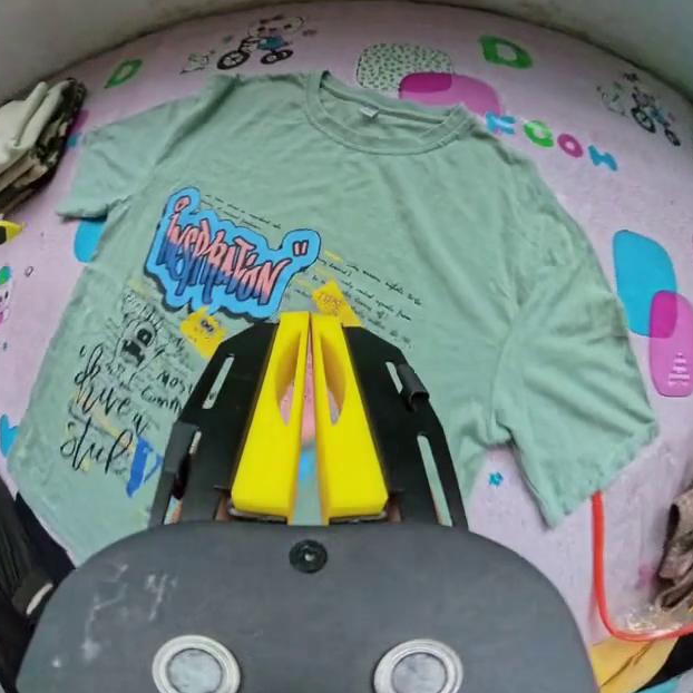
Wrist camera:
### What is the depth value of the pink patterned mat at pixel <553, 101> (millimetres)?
about 339 millimetres

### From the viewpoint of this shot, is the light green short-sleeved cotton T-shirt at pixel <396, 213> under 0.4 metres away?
yes

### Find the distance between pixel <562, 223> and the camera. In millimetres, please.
about 319 millimetres

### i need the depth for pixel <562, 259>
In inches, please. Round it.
about 12 inches

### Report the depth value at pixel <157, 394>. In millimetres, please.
about 323 millimetres

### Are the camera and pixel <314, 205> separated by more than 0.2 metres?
yes

